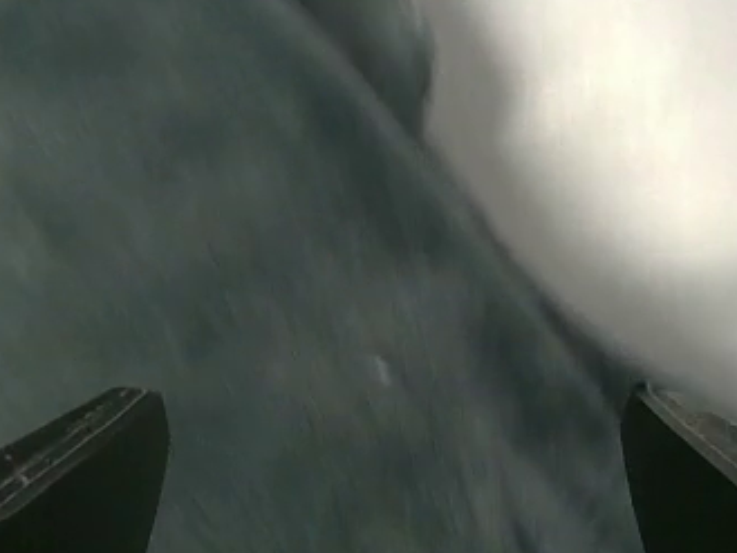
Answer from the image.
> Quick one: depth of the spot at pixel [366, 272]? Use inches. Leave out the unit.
8.2
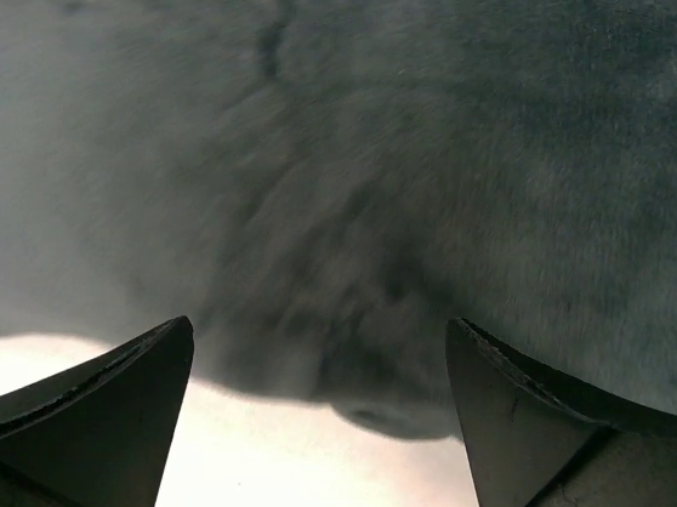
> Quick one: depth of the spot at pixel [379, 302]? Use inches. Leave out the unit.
7.2
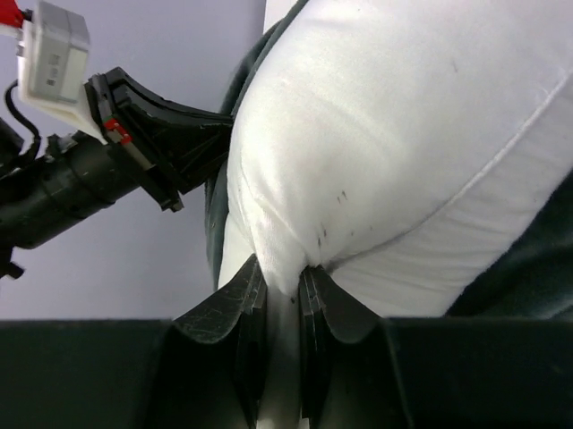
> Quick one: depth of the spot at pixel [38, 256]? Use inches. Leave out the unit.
25.3
